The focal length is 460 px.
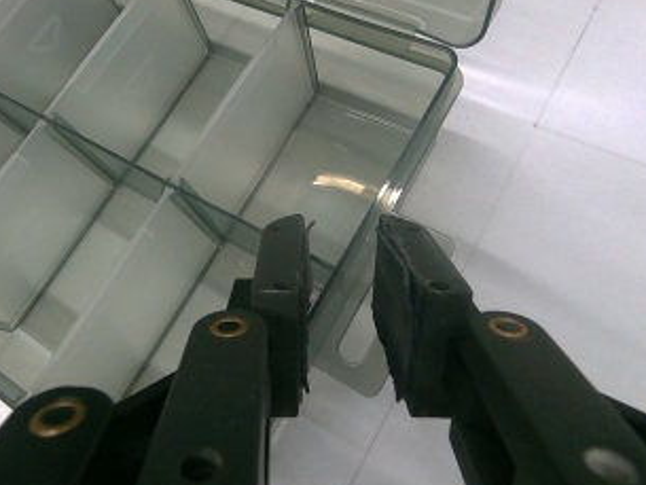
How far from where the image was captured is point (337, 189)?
0.506 feet

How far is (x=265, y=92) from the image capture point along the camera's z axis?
5.30 inches

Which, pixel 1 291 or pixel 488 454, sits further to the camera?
pixel 1 291

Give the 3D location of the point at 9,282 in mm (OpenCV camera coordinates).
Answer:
(-99, 13, 141)

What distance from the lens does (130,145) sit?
162mm

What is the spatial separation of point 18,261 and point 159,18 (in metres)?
0.090

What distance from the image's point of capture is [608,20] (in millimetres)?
162

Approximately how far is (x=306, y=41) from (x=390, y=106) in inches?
1.52

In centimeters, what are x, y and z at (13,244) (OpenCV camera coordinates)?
(-9.4, 0.1, 13.5)

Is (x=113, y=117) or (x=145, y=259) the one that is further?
(x=113, y=117)

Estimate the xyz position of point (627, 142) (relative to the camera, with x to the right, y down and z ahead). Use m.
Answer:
(0.095, -0.031, 0.148)

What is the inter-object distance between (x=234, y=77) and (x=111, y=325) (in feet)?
0.343

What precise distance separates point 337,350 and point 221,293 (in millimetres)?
42

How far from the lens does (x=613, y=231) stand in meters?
0.140

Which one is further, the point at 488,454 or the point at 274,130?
the point at 274,130

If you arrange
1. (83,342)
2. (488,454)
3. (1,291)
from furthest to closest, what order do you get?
(1,291) → (83,342) → (488,454)

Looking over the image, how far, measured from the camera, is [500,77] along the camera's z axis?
160mm

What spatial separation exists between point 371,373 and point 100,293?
3.03 inches

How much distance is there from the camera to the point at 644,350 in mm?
129

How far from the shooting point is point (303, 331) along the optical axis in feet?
0.262

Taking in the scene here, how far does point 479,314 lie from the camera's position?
74mm

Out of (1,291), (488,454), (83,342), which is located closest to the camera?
(488,454)
